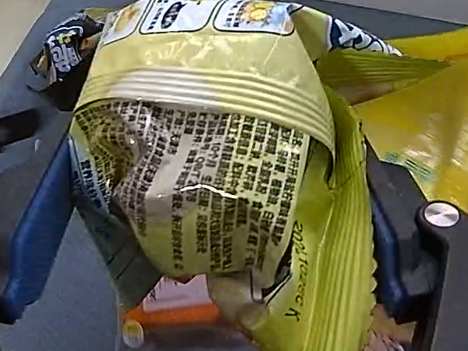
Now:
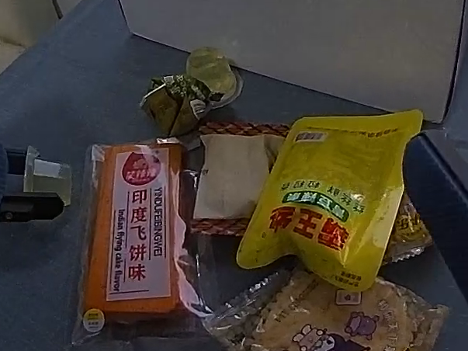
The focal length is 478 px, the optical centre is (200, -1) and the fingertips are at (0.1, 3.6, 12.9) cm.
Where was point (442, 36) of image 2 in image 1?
out of view
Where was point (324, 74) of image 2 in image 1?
out of view
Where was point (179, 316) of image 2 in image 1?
[223, 325]
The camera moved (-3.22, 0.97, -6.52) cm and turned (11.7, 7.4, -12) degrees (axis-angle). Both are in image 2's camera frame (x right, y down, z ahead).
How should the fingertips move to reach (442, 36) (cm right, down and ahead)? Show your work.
Same point in image 1: out of view, so can't triangulate
Depth by eye ≈ 24.8 cm
Right of the camera ≈ 13.8 cm
Down from the camera ≈ 2.1 cm
From the fingertips = (right, down, depth) − fingertips = (13.8, 2.1, 24.8) − (0.1, 3.6, 12.9) = (13.7, -1.5, 11.9) cm
If I closed now, would that point be between the fingertips? no
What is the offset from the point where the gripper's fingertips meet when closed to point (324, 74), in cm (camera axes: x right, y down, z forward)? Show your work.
Same point in image 1: out of view, so can't triangulate
Depth by eye ≈ 32.2 cm
Right of the camera ≈ 8.6 cm
Down from the camera ≈ 5.2 cm
From the fingertips = (right, down, depth) − fingertips = (8.6, 5.2, 32.2) − (0.1, 3.6, 12.9) = (8.5, 1.6, 19.3) cm
If I closed now, would that point be between the fingertips? no
